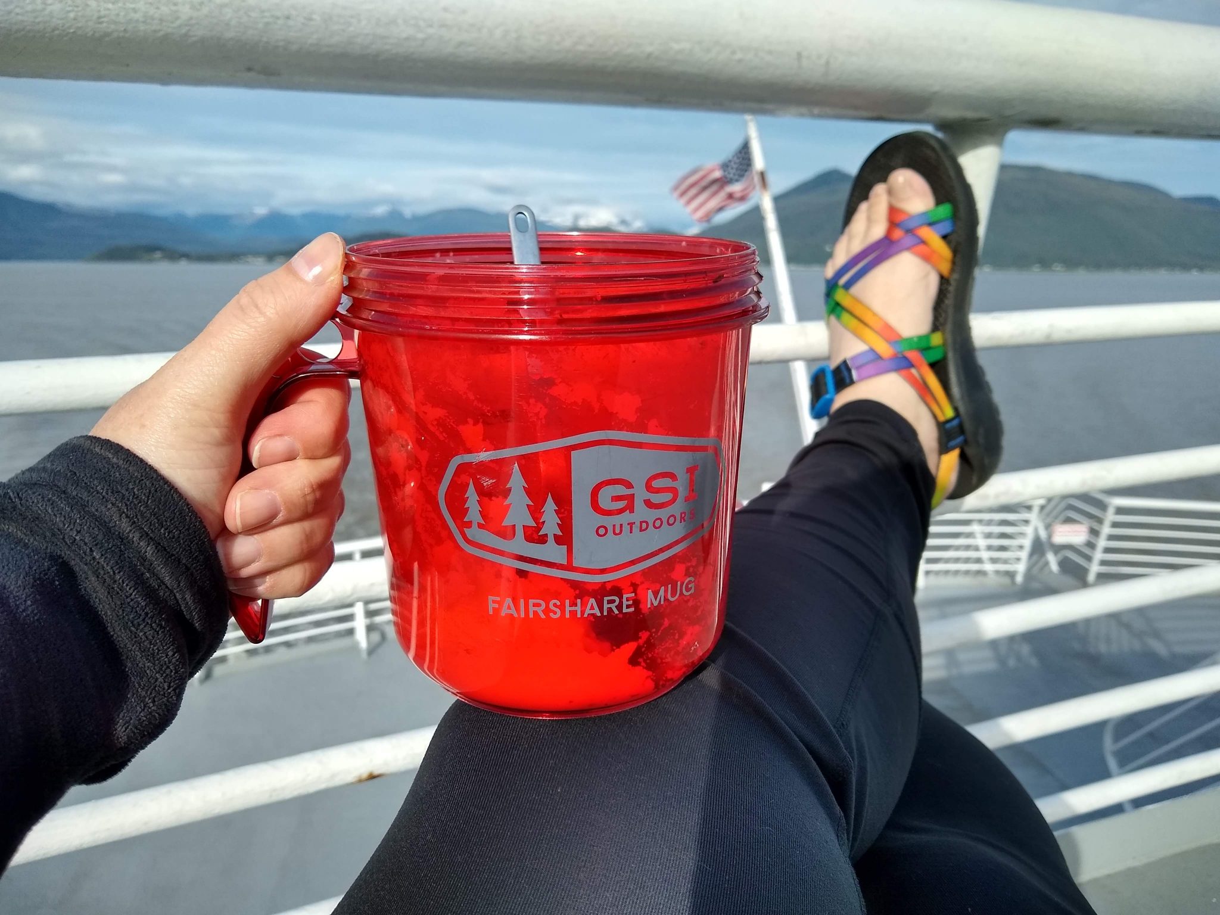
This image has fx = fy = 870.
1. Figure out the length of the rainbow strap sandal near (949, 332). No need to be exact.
24 cm
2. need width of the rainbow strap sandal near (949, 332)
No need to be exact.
9 cm
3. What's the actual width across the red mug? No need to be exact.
13 cm
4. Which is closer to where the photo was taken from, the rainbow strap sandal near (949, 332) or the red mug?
the red mug
